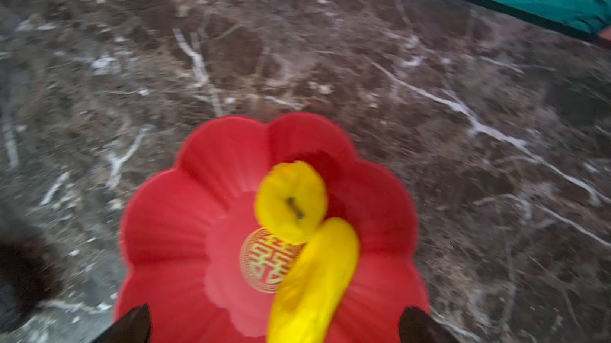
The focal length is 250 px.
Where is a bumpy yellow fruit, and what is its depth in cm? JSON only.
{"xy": [311, 289], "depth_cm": 19.1}
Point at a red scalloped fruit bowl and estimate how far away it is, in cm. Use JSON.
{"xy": [190, 223], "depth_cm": 24.7}
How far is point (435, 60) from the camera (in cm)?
29.3
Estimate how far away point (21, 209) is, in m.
0.261
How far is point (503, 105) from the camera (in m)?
0.280
